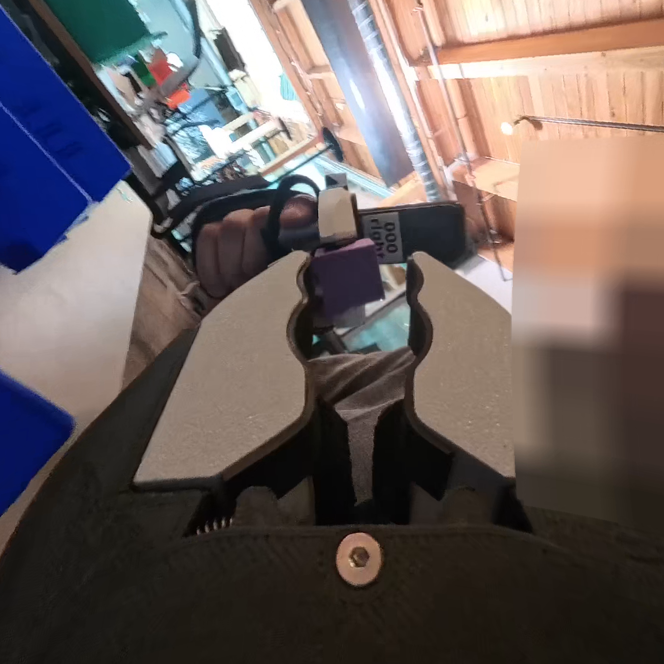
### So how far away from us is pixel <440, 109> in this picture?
160.3 inches

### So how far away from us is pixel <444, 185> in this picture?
173.5 inches

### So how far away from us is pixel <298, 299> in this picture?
4.1 inches

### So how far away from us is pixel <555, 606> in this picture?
1.9 inches

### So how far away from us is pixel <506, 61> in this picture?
105.8 inches

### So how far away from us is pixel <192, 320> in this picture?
123.3 inches

